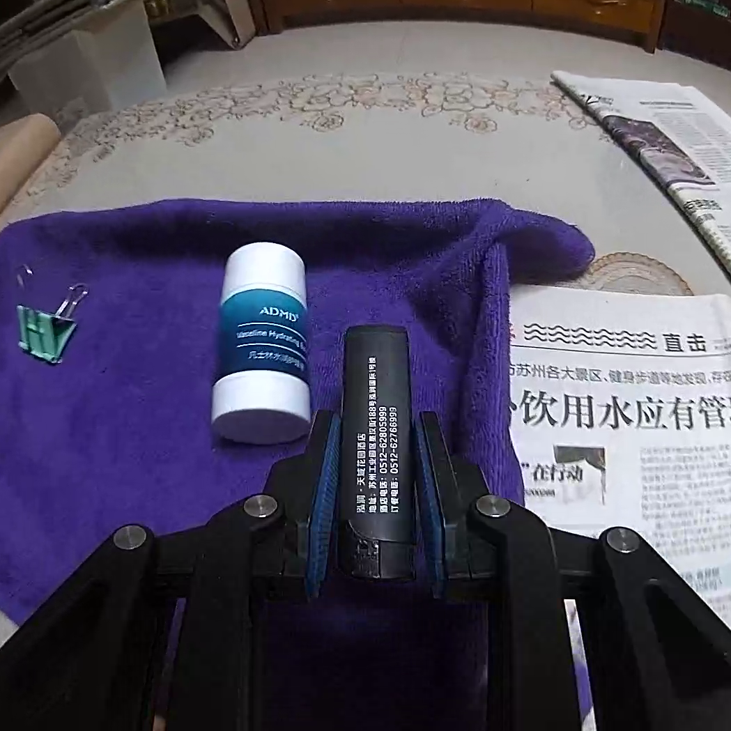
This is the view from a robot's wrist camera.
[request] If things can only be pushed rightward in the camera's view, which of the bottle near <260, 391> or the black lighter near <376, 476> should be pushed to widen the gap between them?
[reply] the black lighter
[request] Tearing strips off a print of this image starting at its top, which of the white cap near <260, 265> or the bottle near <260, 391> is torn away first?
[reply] the white cap
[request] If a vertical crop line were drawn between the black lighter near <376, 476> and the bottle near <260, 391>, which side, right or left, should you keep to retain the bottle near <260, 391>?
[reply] left
